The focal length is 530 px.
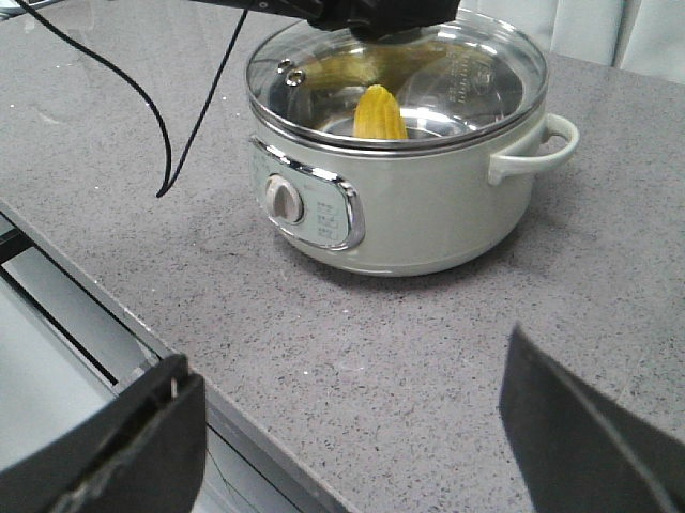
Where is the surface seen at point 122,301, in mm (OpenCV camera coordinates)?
(-184, 49, 450)

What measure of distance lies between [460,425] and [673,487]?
0.300 metres

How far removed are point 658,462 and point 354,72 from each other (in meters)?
0.486

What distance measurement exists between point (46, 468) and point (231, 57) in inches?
31.37

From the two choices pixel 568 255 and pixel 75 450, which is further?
pixel 568 255

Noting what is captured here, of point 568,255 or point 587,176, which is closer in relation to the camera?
point 568,255

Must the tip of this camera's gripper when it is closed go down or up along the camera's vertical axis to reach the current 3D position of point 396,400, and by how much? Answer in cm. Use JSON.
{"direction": "down", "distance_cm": 7.6}

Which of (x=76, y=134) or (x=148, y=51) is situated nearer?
(x=76, y=134)

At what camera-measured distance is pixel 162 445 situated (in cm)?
9.4

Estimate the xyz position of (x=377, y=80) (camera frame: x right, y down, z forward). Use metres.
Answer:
(0.038, -0.162, 0.523)

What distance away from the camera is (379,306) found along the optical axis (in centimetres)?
42.6

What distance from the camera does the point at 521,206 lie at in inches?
16.68

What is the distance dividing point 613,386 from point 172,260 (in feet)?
1.210

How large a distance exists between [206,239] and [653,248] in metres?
0.397

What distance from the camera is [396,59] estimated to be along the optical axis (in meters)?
0.510

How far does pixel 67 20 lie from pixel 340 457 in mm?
955

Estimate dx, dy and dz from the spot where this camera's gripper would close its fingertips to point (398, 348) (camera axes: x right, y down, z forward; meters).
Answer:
(0.042, 0.047, 0.279)

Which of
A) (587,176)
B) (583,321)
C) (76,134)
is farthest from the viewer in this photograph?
(76,134)

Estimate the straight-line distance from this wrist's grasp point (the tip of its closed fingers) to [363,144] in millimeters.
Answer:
248

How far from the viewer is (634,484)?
0.219ft

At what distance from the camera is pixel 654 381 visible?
362mm

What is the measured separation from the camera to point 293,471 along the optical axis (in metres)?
0.343

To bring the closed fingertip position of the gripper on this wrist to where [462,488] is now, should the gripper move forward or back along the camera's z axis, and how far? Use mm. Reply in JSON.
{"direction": "forward", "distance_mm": 203}

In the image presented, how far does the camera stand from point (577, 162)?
0.547 metres

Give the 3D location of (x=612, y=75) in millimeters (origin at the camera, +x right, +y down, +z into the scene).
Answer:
(346, -214, 673)

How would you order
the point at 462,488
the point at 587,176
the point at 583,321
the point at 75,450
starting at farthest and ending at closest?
the point at 587,176 > the point at 583,321 > the point at 462,488 > the point at 75,450

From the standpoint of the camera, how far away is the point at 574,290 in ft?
1.393
